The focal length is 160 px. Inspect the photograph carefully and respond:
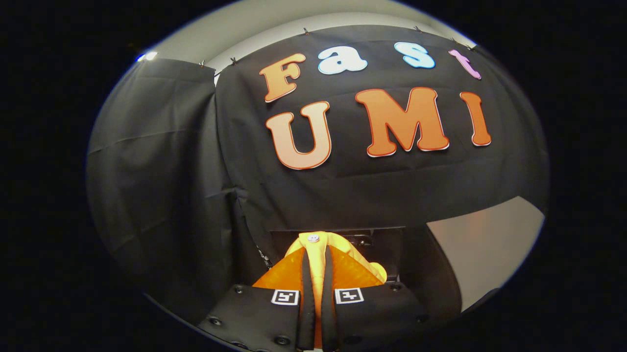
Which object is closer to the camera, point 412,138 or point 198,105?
point 412,138

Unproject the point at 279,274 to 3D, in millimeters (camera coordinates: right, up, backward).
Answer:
(-24, -67, -84)

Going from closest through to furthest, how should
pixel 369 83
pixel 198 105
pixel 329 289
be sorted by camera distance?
pixel 329 289 < pixel 369 83 < pixel 198 105

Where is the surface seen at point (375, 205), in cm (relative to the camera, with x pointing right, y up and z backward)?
(25.4, -11.7, -66.8)

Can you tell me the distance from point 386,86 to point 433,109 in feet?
0.752

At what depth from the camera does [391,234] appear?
1.117 feet

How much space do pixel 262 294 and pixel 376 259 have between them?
406 millimetres

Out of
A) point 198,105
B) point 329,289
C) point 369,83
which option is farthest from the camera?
point 198,105

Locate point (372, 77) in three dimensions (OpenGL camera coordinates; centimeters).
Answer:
(23.4, 51.7, -52.1)

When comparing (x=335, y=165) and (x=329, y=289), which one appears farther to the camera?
(x=335, y=165)

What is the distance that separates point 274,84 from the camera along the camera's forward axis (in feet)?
2.207

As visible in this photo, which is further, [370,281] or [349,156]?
[349,156]

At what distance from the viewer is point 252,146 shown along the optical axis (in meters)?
0.793

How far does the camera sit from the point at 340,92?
0.581 metres

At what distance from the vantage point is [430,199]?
574mm

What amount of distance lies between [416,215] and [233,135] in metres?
1.032

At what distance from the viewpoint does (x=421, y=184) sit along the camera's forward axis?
575mm

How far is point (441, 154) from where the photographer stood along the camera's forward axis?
509 mm

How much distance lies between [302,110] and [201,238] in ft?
2.801

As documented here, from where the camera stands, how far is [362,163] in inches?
25.05

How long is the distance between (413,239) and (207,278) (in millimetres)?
1083

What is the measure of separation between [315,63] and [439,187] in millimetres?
885

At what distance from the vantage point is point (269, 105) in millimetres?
709
